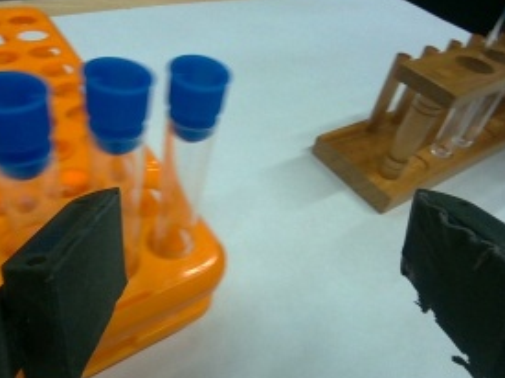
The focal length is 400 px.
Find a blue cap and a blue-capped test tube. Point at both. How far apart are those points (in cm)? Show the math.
Blue cap: at (118, 79), depth ≈ 9.3 cm
Blue-capped test tube: at (199, 74), depth ≈ 10.5 cm
Gap across the image ≈ 1.9 cm
Depth gap = 10.5 − 9.3 = 1.2 cm
Straight-line distance = √(gap across the image² + depth gap²) = √(1.9² + 1.2²) = 2.2 cm
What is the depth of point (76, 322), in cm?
7.1
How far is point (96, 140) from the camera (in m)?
0.099
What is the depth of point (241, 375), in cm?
16.8
